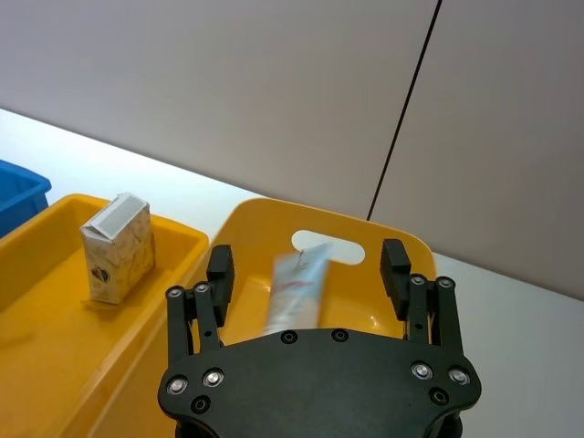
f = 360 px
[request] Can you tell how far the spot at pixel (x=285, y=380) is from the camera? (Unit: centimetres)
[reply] 10.6 cm from the camera.
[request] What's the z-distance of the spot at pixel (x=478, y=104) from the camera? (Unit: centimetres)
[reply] Approximately 41.8 cm.
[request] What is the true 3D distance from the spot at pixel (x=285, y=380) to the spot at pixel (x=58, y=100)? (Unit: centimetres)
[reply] Close to 72.1 cm.
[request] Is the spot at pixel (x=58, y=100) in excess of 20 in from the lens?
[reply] yep
